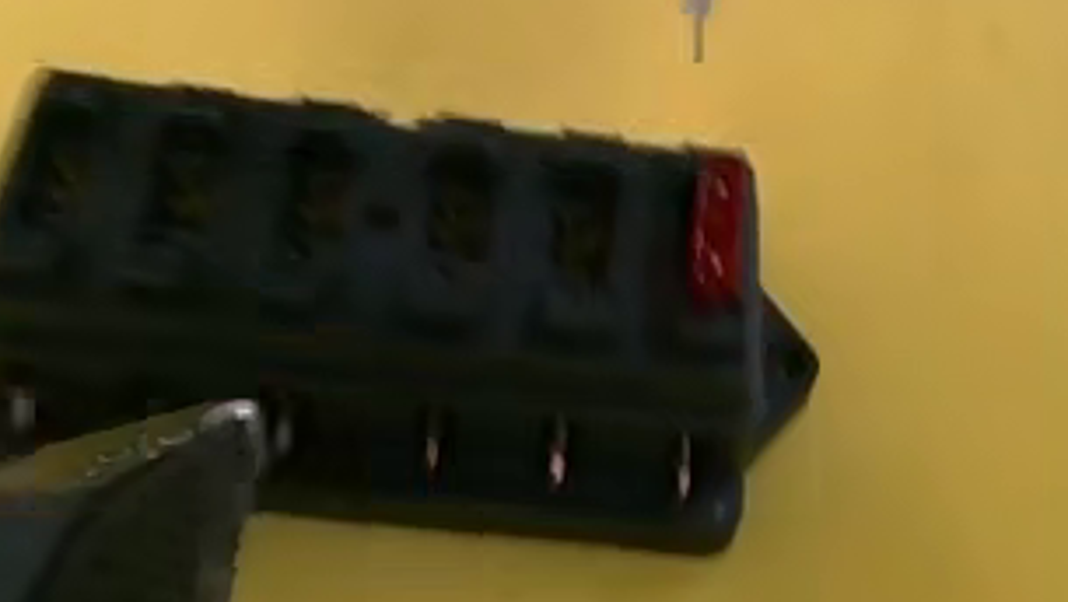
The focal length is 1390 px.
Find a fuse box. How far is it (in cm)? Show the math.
Position in the image: (383, 320)
Edges: (354, 517), (401, 124)
Size in pixels = sqrt((401 - 354)**2 + (517 - 124)**2) = 396 px
Actual size ~ 4.6 cm
Distance from the camera = focal length * actual size / size in pixels = 1390 * 4.6 / 396 = 16.1 cm
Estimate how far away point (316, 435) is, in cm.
15.9
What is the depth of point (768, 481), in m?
0.17
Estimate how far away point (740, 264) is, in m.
0.15
